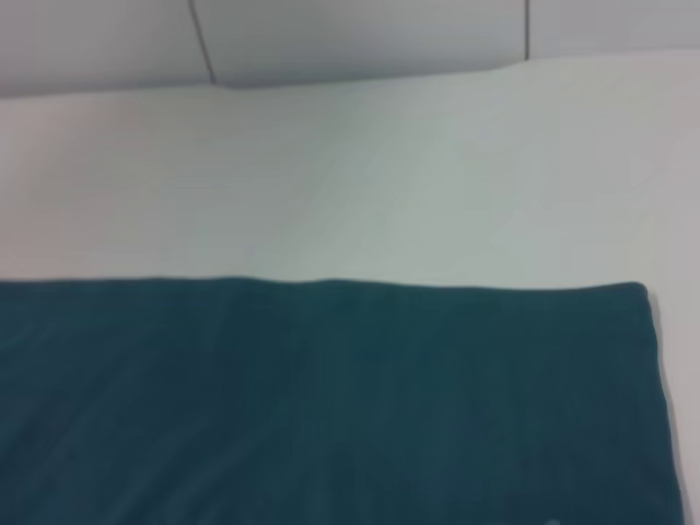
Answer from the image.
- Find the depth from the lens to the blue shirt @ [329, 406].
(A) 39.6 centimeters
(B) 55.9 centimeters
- A
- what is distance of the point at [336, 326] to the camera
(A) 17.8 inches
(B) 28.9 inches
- A
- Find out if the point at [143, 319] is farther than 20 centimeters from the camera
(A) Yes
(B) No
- A
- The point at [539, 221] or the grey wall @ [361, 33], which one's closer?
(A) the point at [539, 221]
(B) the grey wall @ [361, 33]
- A
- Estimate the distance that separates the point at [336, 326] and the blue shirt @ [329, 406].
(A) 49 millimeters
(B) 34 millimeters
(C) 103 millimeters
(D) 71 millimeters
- D
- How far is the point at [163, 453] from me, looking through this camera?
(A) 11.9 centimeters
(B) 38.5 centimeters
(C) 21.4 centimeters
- B
